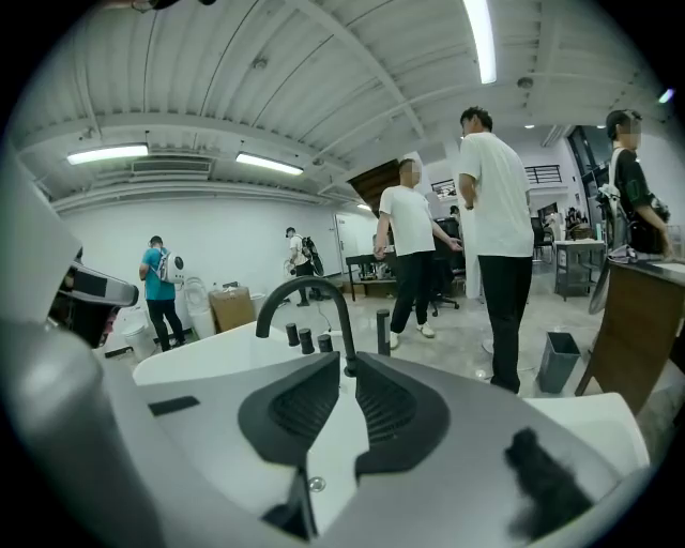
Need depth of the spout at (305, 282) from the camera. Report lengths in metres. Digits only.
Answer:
0.31
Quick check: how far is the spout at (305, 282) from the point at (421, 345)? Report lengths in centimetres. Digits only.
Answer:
147
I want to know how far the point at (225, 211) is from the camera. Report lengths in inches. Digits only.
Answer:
109
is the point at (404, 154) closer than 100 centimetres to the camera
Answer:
Nope
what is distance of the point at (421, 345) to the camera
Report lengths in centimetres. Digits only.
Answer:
137
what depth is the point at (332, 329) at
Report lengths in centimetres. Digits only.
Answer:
208
